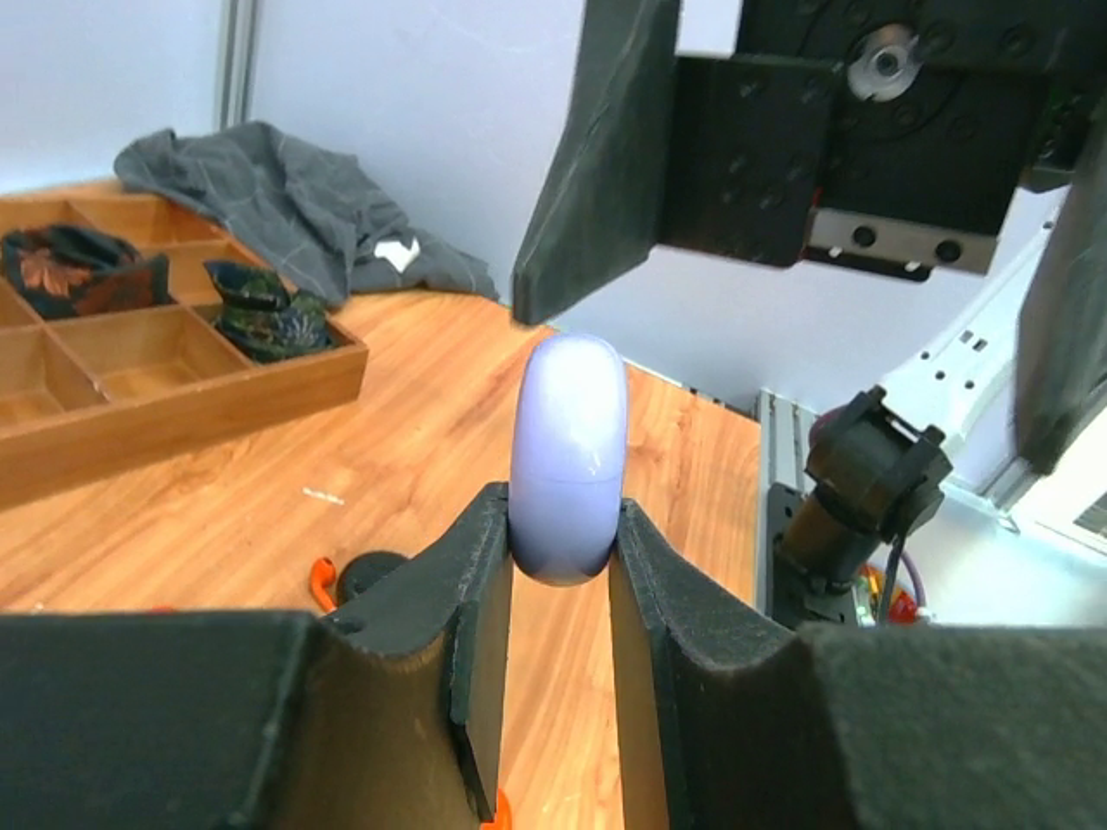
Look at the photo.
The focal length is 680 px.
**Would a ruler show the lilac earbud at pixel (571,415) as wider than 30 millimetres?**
No

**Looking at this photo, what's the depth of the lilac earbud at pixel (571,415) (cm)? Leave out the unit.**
11.5

